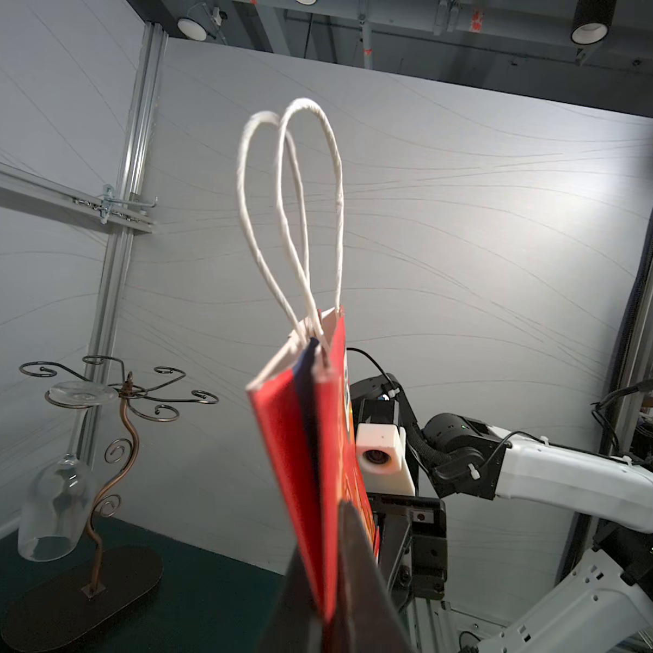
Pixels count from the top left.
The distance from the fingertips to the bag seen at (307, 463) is 3.3 centimetres.
